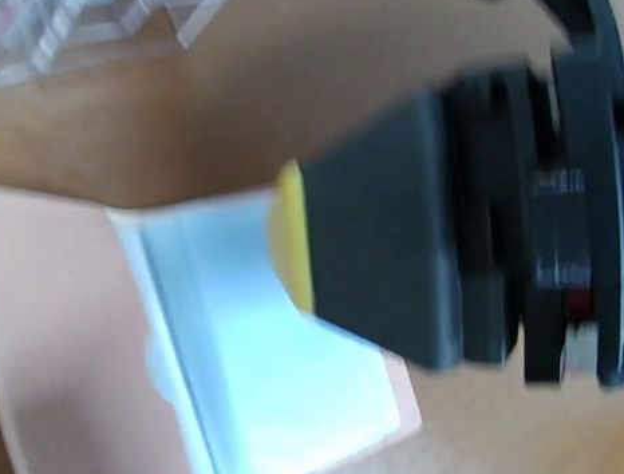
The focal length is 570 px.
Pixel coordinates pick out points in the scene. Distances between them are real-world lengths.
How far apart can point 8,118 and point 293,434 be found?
14.9 cm

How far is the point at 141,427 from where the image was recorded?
165 millimetres

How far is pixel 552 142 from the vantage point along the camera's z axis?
0.345ft

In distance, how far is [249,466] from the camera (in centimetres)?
17.6

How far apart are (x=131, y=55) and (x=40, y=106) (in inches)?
1.62

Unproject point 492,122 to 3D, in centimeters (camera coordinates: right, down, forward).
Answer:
(3.7, -2.3, 10.8)

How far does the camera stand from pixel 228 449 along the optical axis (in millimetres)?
175

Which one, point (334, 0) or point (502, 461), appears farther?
point (334, 0)

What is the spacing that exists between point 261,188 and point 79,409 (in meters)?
0.10

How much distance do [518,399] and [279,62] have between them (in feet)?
0.59

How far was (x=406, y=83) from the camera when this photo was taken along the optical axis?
0.830 ft

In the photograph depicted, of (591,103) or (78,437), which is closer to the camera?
(591,103)

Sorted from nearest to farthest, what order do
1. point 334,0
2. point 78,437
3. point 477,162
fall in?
point 477,162
point 78,437
point 334,0

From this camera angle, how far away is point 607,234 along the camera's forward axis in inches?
3.40

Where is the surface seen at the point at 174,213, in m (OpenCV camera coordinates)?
(-0.047, -0.008, 0.190)

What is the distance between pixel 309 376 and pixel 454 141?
0.362ft

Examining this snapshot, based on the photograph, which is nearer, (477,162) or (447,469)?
(477,162)

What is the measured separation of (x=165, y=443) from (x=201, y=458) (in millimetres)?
13

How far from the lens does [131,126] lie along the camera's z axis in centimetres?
19.3

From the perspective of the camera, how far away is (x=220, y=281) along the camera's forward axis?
0.620 ft

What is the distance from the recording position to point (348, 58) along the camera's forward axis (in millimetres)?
243

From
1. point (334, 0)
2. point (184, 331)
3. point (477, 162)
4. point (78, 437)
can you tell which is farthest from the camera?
point (334, 0)

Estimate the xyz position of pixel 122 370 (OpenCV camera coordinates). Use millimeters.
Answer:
(-59, 42, 166)
